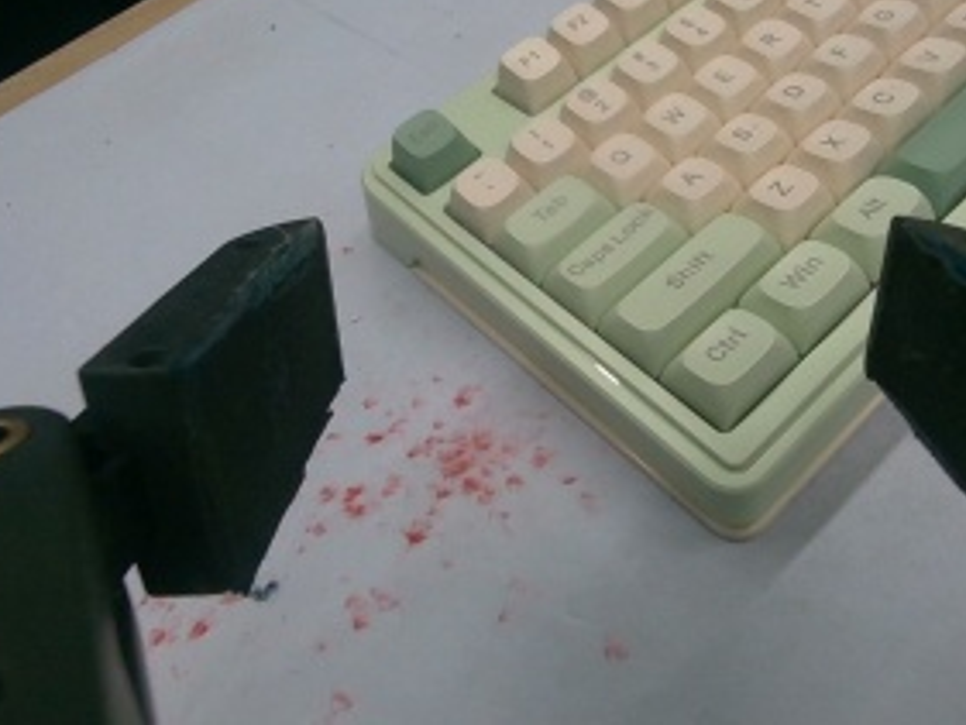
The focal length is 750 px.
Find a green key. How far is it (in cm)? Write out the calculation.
Position in the image: (431, 149)
Opposite edges: (403, 176), (451, 127)
Apparent size = √((451 - 403)² + (176 - 127)²) = 69 px
True size ≈ 1.8 cm
Distance = focal length · true size / apparent size = 750 · 1.8 / 69 = 19.6 cm
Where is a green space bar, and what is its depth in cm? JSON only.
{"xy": [960, 146], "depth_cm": 16.7}
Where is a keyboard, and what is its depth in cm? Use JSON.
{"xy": [847, 63], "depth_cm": 18.8}
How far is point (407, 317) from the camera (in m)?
0.212
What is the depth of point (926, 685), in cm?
12.9
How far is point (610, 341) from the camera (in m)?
0.163
